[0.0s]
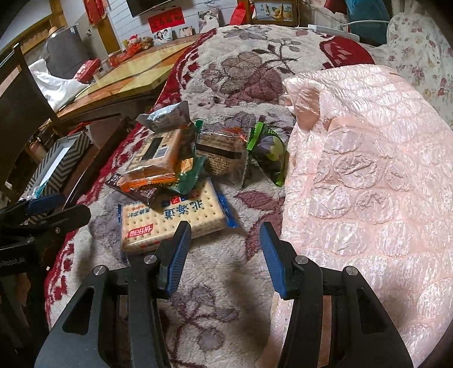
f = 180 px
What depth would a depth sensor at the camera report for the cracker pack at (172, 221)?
That's 15.8 centimeters.

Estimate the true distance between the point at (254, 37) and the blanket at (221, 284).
Approximately 48.1 centimeters.

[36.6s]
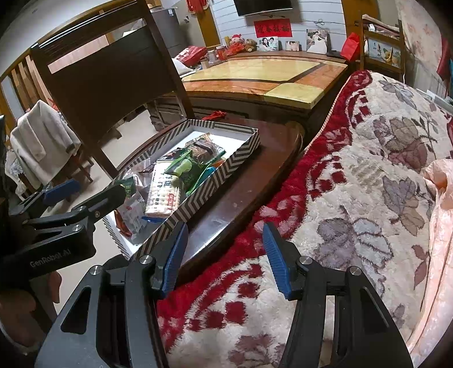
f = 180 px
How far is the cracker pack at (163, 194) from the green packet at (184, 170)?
Approximately 5.4 centimeters.

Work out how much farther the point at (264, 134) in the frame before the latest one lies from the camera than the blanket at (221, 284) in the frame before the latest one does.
About 6.0 centimeters further away.

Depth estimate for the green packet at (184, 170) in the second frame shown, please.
26.5 centimeters.

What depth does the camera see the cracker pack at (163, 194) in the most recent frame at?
About 27.5 centimeters from the camera.

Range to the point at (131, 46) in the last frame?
Close to 34.0 centimeters.

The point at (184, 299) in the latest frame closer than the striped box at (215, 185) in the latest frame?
yes

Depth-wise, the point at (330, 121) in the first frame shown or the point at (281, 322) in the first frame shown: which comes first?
The nearer one is the point at (281, 322) in the first frame shown.

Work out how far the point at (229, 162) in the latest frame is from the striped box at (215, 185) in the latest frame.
Estimated: 4.7 centimeters.

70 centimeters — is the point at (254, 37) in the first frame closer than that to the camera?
yes

